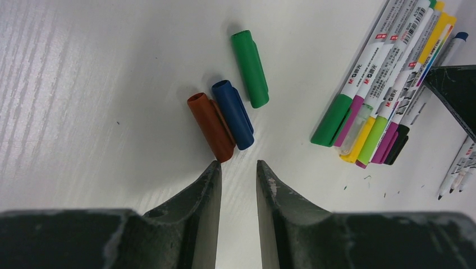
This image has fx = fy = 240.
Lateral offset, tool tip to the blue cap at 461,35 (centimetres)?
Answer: 21.1 to the right
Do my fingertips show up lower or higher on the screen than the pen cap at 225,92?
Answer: lower
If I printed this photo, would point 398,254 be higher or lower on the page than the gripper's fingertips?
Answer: lower
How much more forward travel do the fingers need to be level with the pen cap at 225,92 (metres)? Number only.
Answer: 0.021
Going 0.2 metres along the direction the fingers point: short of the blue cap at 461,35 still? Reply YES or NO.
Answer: NO
